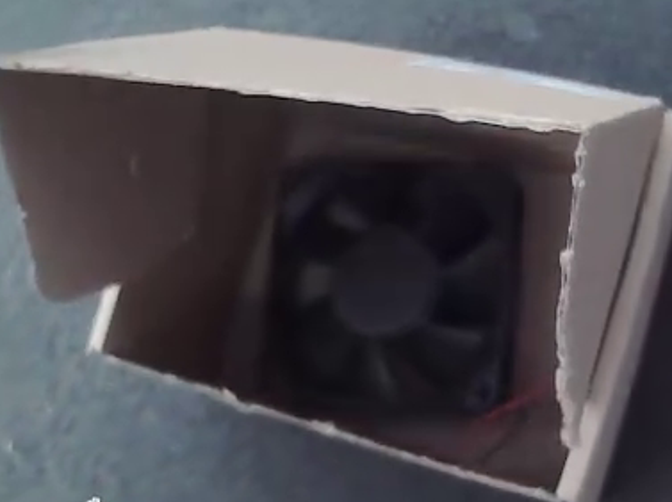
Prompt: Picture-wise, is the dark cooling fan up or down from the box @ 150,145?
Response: Down

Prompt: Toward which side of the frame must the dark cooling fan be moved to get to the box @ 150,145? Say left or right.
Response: Left

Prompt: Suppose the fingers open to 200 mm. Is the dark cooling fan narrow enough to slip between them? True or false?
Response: True

